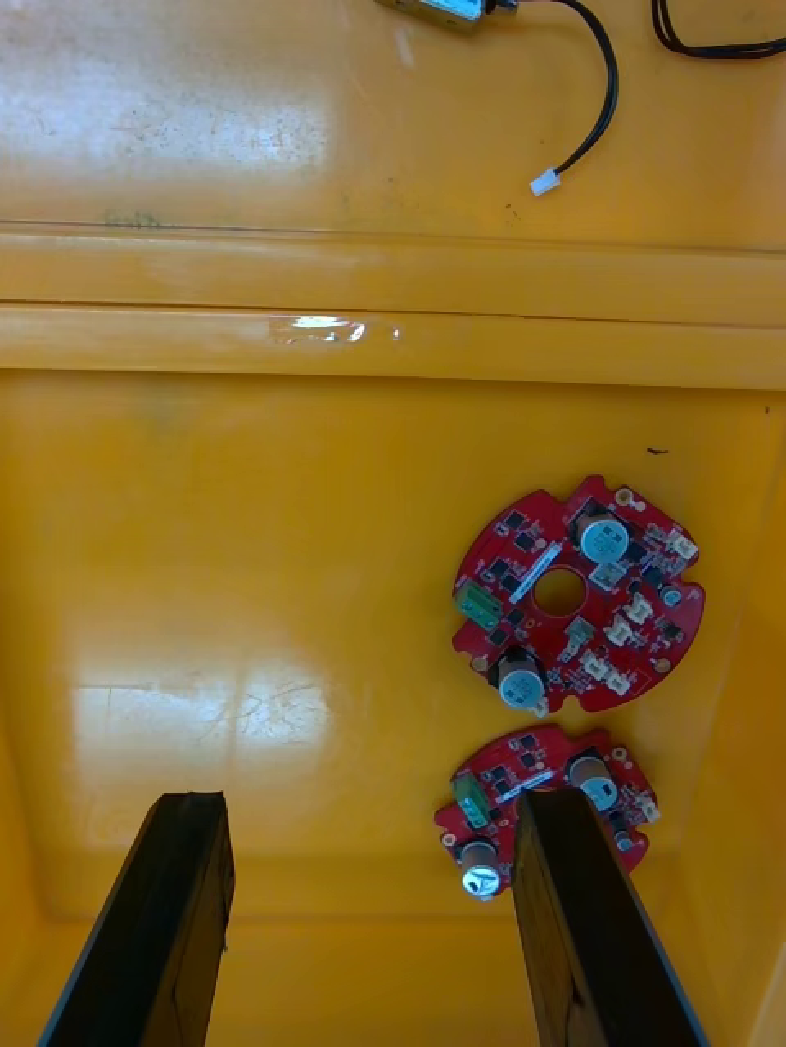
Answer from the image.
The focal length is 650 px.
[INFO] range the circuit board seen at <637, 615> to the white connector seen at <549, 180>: 15 cm
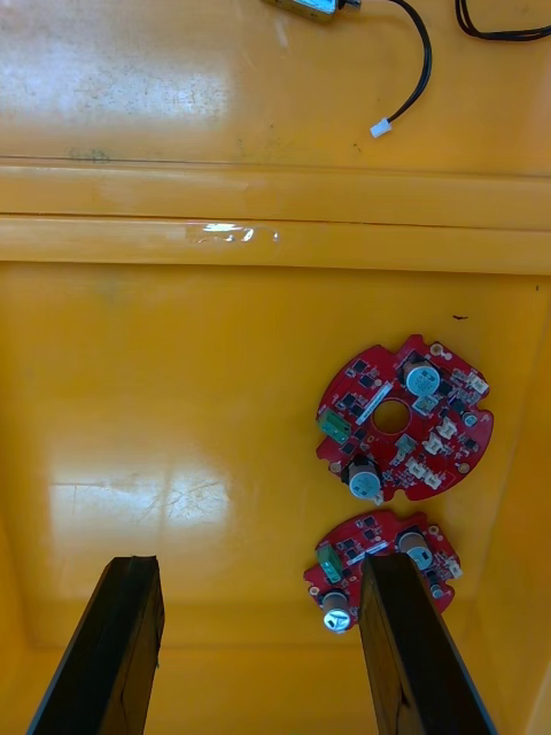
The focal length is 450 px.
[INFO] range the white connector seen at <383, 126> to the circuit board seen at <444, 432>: 15 cm
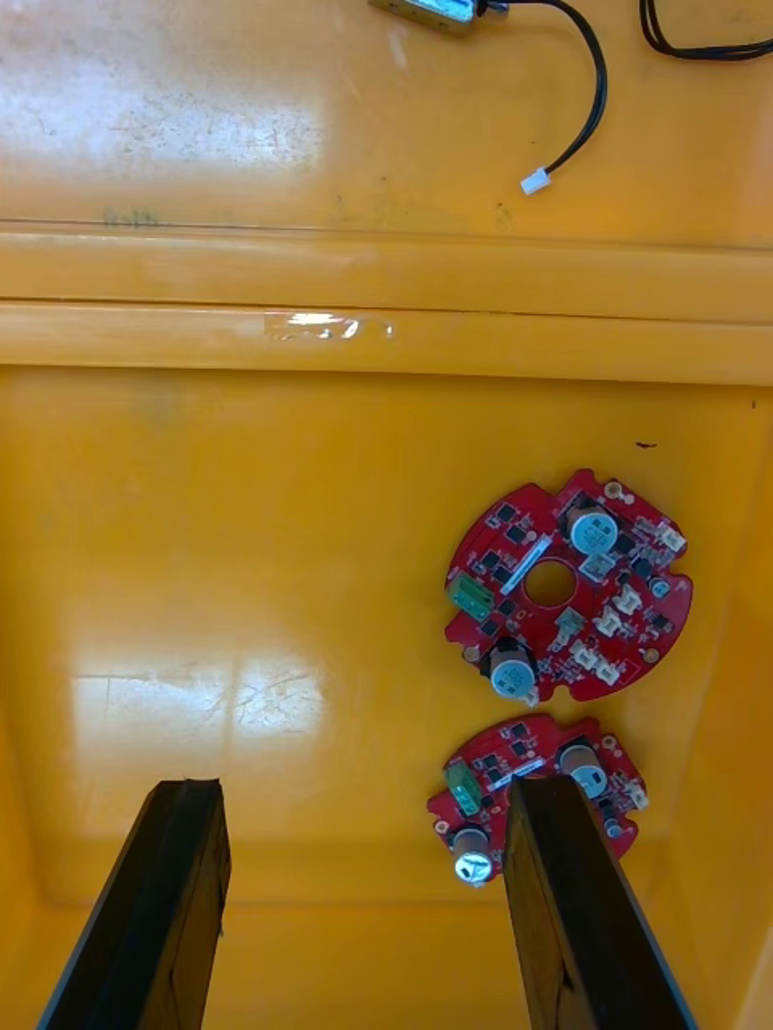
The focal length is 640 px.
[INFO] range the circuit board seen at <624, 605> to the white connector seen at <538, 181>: 15 cm
